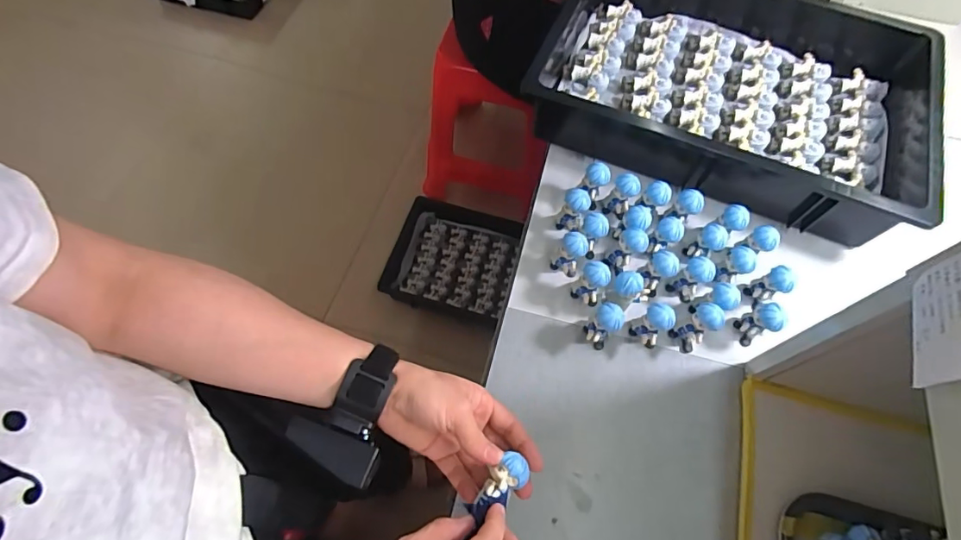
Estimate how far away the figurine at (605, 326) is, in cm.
49.0
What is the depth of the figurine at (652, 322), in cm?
48.9
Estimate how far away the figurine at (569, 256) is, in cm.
52.5
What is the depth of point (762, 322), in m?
0.48
